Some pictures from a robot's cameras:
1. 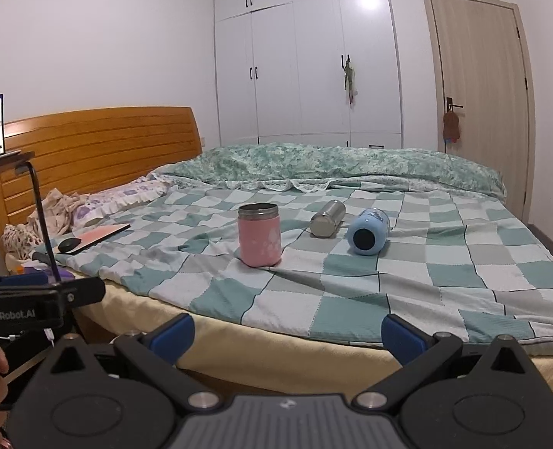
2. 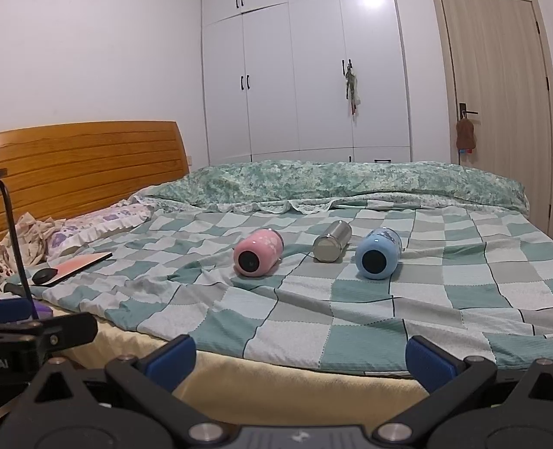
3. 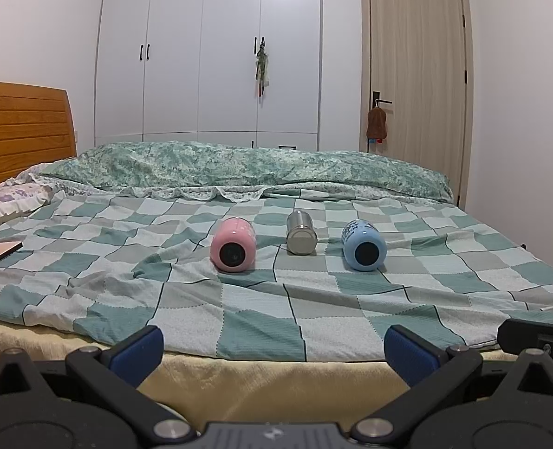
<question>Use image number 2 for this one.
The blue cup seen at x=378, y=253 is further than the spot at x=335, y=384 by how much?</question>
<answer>Something like 24.3 cm.</answer>
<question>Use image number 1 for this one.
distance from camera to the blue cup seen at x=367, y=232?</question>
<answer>I'd say 53.6 cm.</answer>
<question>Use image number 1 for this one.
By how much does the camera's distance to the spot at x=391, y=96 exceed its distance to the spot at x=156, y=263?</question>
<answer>The spot at x=391, y=96 is 141.4 cm farther back.</answer>
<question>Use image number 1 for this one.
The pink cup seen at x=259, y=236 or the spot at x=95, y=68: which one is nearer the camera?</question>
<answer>The pink cup seen at x=259, y=236, it seems.</answer>
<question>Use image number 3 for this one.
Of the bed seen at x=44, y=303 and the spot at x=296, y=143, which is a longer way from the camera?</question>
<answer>It's the spot at x=296, y=143.</answer>
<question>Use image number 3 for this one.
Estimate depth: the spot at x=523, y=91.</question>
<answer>It's 164.2 cm away.</answer>
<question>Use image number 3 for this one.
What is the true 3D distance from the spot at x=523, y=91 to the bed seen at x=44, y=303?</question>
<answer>243.9 cm or so.</answer>
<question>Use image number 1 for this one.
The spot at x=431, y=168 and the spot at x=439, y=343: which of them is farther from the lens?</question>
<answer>I think the spot at x=431, y=168.</answer>
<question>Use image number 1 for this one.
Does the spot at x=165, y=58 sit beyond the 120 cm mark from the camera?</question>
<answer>yes</answer>
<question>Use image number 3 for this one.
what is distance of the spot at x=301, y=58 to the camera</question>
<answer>The depth is 221.0 cm.</answer>
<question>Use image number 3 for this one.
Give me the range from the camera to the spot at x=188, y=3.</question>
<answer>Depth: 209.7 cm.</answer>
